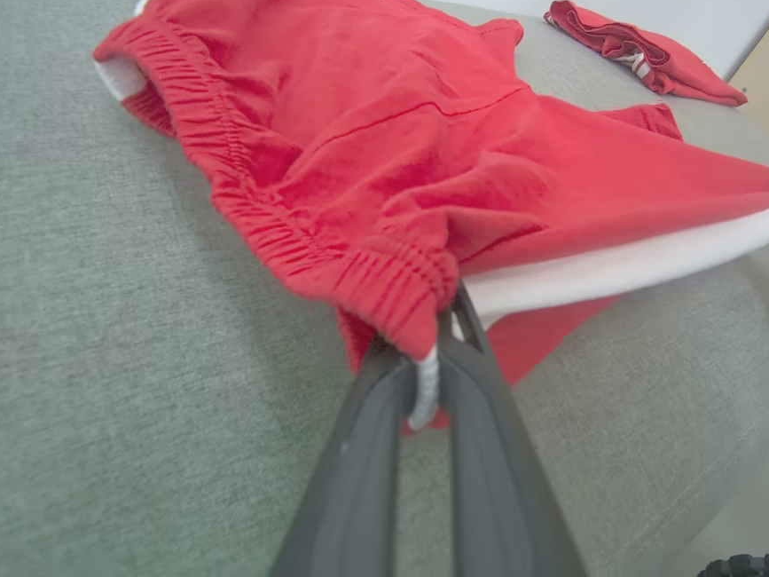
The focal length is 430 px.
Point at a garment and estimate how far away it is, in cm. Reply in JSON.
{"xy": [671, 69], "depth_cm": 40.7}
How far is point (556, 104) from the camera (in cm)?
27.4
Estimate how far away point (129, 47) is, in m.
0.16
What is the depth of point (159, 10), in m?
0.18
